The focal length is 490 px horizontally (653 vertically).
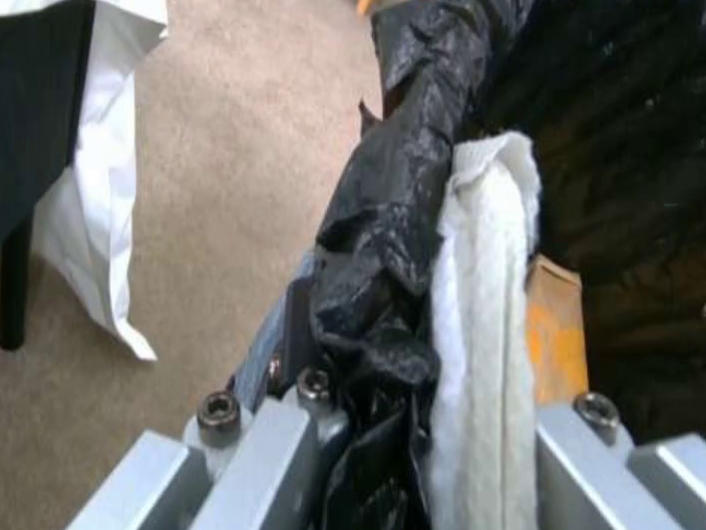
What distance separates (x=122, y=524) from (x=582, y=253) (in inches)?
8.18

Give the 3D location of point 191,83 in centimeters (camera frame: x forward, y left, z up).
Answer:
(91.0, 30.8, 25.7)

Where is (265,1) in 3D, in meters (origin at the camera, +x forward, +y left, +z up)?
(1.251, 0.228, 0.509)

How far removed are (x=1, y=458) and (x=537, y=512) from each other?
53.0 cm

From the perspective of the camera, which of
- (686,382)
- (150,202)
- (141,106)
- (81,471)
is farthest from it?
(141,106)

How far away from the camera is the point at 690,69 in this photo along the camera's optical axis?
166mm

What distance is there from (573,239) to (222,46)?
961 millimetres

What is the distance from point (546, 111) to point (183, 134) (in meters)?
0.752

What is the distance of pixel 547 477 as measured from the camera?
0.080 meters

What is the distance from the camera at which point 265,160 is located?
90.5 cm

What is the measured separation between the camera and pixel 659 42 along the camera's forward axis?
0.158 metres

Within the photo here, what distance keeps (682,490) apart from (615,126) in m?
0.138

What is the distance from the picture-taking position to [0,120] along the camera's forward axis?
0.954ft

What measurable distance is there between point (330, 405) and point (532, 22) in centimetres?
9.5

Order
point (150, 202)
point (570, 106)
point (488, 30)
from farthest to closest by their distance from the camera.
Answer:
point (150, 202)
point (570, 106)
point (488, 30)

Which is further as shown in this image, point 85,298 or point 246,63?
point 246,63

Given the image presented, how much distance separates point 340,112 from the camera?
1.156 m

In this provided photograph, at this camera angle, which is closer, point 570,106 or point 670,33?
point 670,33

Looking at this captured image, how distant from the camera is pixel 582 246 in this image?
0.723 feet

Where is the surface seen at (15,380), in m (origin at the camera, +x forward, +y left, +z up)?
(0.486, 0.354, -0.091)

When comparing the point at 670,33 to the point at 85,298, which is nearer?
the point at 670,33

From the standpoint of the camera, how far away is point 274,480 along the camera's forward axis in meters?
0.069

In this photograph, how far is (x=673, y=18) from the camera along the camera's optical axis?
0.152 m
